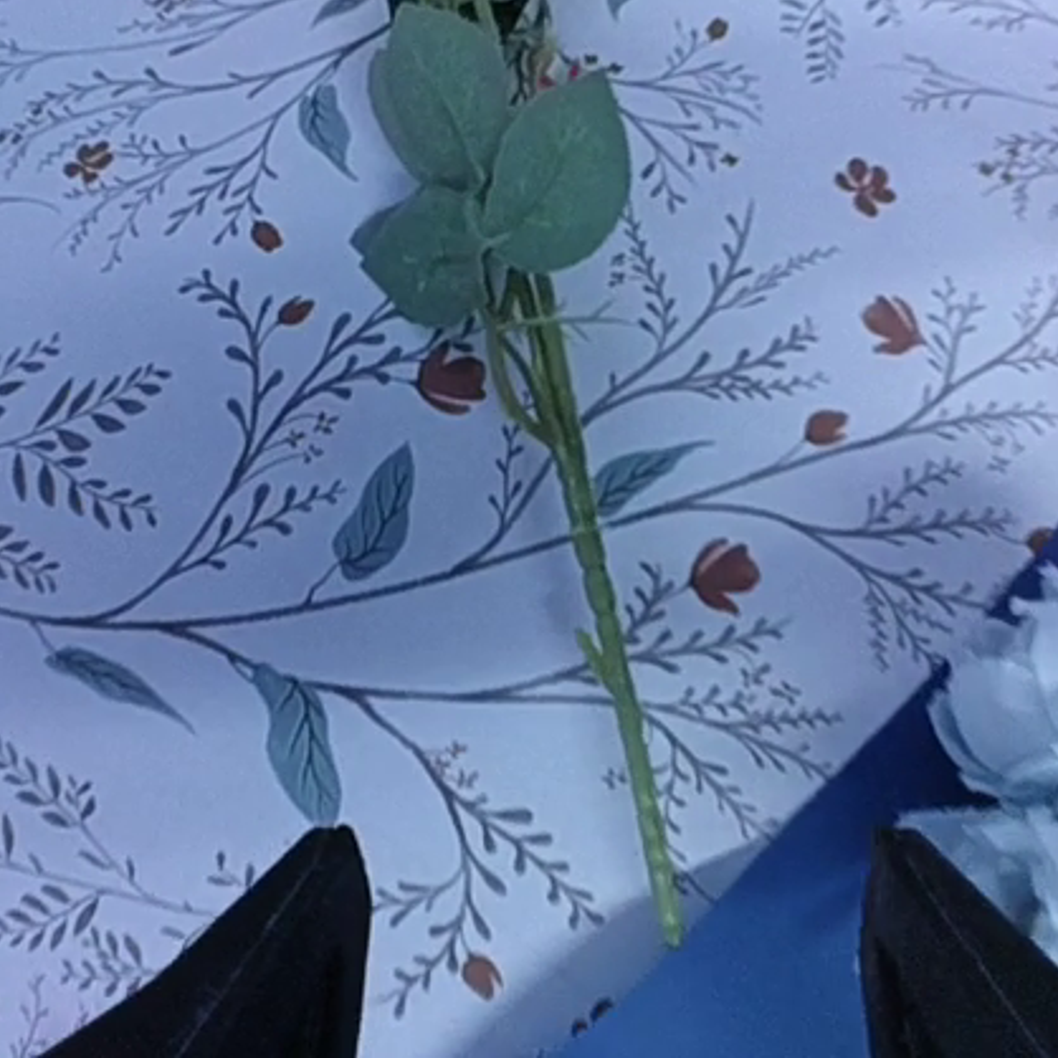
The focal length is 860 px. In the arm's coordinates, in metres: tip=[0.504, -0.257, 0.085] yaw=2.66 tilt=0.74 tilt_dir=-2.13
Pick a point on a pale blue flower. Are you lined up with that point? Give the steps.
Pale blue flower: at (1041, 715)
Where the gripper would land if lowered vertically: (589, 797)
Offset right in the picture ~ 0.074 m
Offset up in the picture ~ 0.015 m
Picture right, in the arm's axes = (cos(yaw), sin(yaw)) = (cos(2.66), sin(2.66)) = (-0.886, 0.463)
Picture up, in the arm's axes = (-sin(yaw), cos(yaw)) = (-0.463, -0.886)
Move = offset right * picture right + offset up * picture up = 0.074 * (-0.886, 0.463) + 0.015 * (-0.463, -0.886) = (-0.073, 0.021) m
Goal = tip + move = (0.504, -0.257) + (-0.073, 0.021) = (0.431, -0.236) m
Length of the move = sqrt((-0.073)**2 + 0.021**2) = 0.076 m
Lined up (within 0.02 m)? 0.076 >= 0.02, so no
